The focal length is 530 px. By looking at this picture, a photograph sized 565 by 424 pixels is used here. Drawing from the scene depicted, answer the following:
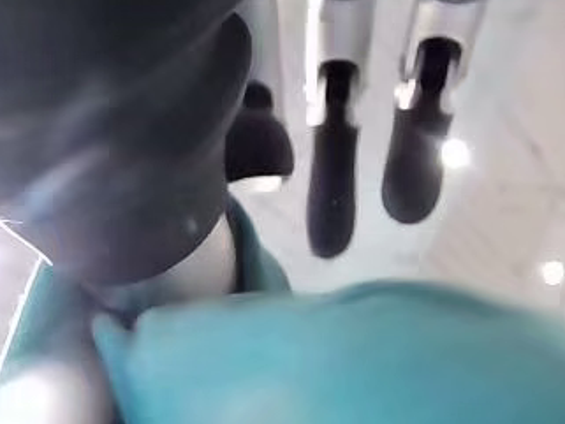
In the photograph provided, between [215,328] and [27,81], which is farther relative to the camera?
[215,328]

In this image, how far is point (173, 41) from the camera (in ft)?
0.176

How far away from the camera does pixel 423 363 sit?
0.209 feet

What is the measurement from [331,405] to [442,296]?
0.041 meters

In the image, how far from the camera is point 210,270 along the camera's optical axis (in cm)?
9.3

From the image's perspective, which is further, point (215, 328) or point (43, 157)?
point (215, 328)

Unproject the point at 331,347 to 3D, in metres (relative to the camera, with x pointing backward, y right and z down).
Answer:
(-0.070, 0.006, 0.017)

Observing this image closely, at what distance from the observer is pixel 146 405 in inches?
3.12

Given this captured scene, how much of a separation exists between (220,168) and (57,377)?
0.038 meters

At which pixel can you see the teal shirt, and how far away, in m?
(476, 417), 0.057 m

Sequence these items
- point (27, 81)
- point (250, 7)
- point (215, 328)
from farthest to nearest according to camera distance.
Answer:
1. point (250, 7)
2. point (215, 328)
3. point (27, 81)

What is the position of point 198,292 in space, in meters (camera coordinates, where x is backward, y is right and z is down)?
(-0.093, -0.014, 0.013)

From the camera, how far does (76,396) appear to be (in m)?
0.081

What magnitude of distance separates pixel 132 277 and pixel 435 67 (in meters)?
0.109

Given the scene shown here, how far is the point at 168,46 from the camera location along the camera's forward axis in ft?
0.176

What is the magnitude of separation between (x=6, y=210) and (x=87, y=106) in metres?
0.020

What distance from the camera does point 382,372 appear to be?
0.064 metres

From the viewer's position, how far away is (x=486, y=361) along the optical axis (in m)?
0.062
